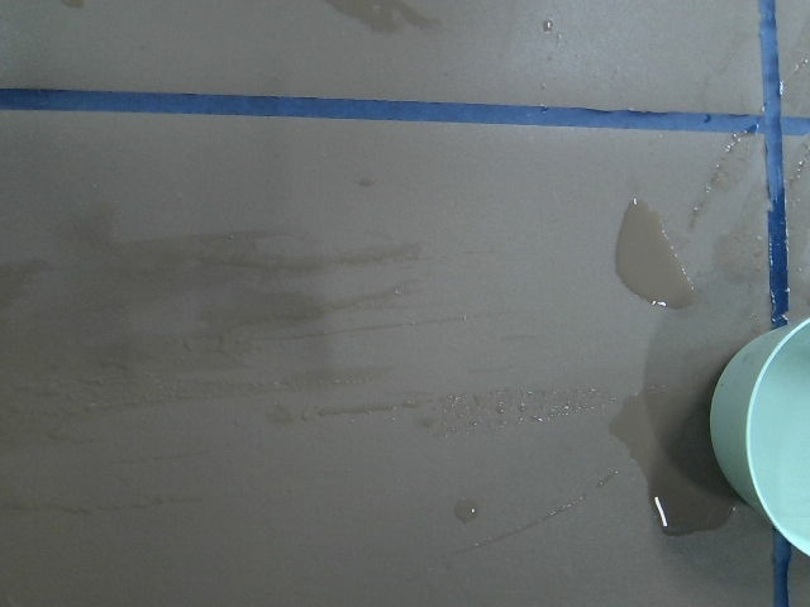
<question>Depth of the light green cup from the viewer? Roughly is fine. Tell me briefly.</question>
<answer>Roughly 0.30 meters from the viewpoint.</answer>
